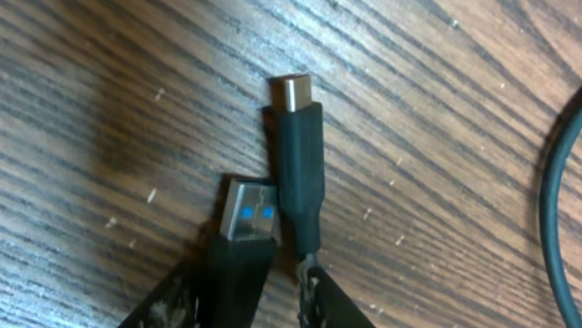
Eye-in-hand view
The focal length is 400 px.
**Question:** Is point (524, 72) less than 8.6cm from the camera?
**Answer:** no

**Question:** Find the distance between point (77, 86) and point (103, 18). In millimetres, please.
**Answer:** 15mm

